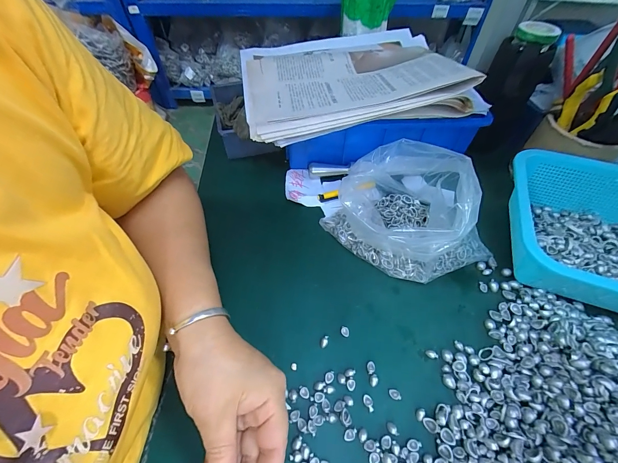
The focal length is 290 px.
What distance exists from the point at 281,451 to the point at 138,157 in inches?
9.26

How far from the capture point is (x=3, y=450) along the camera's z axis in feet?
0.42

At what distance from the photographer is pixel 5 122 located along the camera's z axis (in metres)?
0.13

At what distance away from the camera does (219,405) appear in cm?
18.8

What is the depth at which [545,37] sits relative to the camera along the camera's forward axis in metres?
0.34

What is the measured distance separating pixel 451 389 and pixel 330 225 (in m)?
0.21

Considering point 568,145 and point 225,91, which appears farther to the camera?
point 225,91

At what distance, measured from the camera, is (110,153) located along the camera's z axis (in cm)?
19.6

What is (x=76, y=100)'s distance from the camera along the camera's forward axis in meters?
0.17

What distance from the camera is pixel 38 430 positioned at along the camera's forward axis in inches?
5.54

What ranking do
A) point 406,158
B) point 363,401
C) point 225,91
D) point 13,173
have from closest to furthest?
point 13,173 < point 363,401 < point 406,158 < point 225,91

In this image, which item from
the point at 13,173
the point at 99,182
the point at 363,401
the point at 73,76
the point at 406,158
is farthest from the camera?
the point at 406,158

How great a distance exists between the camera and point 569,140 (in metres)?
0.35

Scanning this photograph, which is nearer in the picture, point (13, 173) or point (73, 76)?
point (13, 173)

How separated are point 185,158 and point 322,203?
0.18 m

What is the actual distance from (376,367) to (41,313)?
0.25 m

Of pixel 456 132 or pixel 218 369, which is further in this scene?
pixel 456 132

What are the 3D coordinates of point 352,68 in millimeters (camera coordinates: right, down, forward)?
(66, -245, 430)

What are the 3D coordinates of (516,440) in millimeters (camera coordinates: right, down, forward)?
(167, 167, 229)

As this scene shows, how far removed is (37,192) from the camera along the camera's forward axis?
0.485ft

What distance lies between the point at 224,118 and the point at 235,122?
0.120 feet

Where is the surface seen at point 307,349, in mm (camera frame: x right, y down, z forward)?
(-1, 116, 281)

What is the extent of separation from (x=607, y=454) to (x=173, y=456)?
325 millimetres
